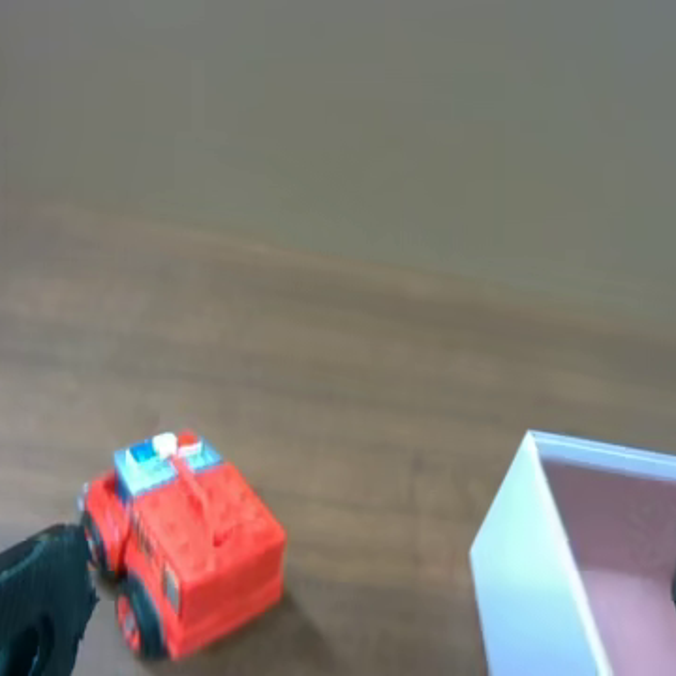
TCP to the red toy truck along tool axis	9.4 cm.
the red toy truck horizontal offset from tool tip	7.2 cm left.
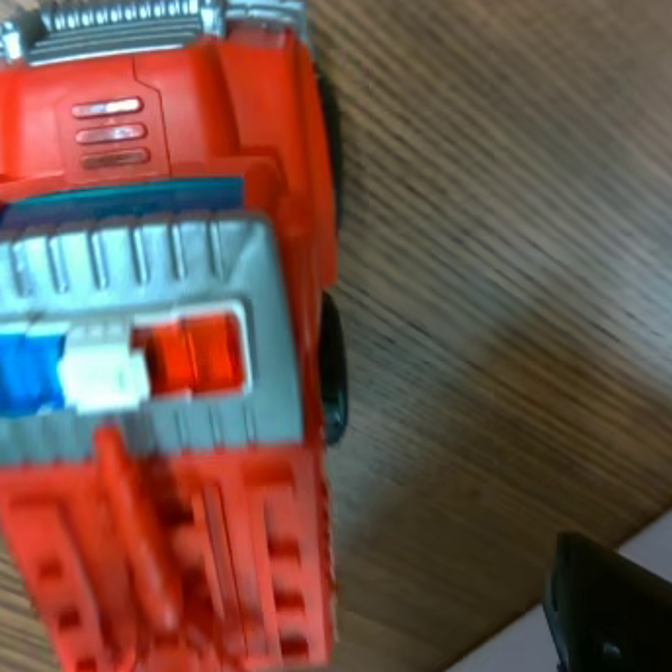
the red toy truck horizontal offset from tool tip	1.2 cm left.
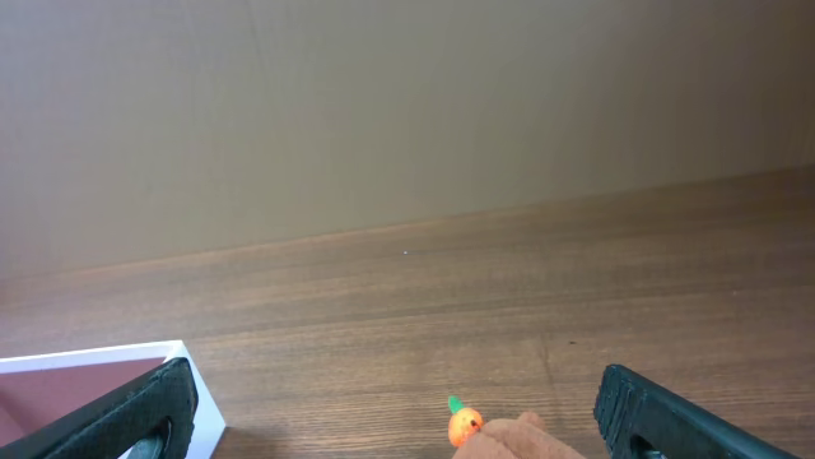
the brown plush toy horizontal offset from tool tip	5.3 cm right.
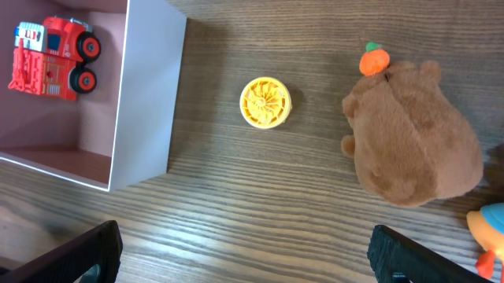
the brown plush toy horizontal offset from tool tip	10.3 cm right.
